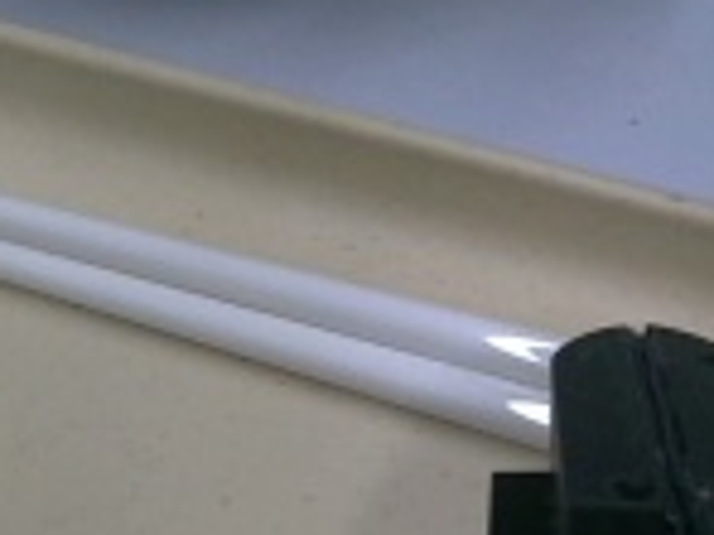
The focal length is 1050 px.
### Please estimate how far the surface at x=547, y=325 lies from the surface at x=296, y=79. (in cm) Digits only.
5.6

### How far away does the surface at x=426, y=175 sit from the point where this was shot in cm? Digits only.
12.7

### From where the camera sits, does the surface at x=296, y=79 lie nearer than the surface at x=547, y=325? (yes/no)
No.

